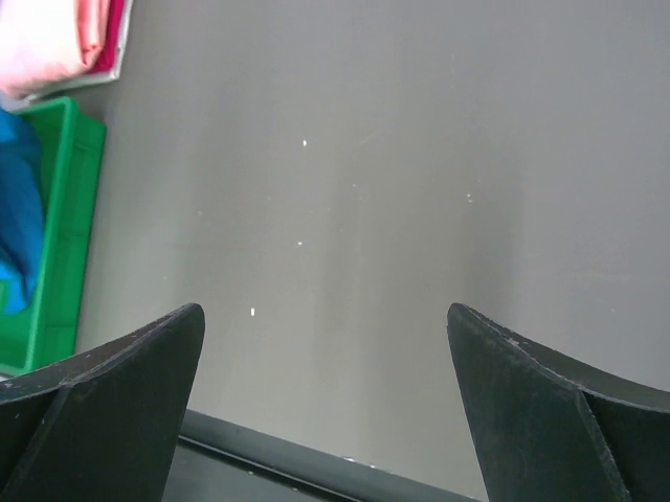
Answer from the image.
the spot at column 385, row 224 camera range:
38 cm
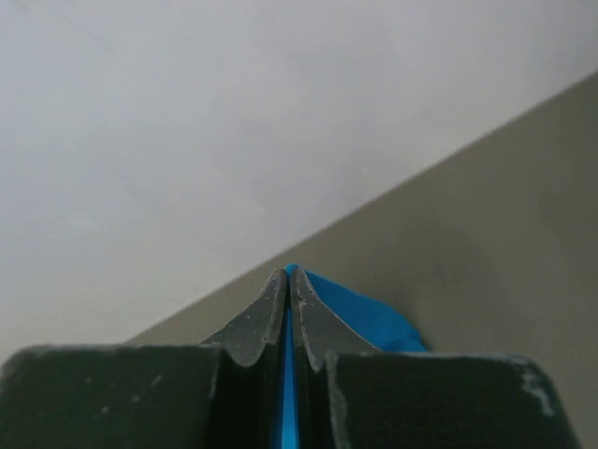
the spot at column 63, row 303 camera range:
38 cm
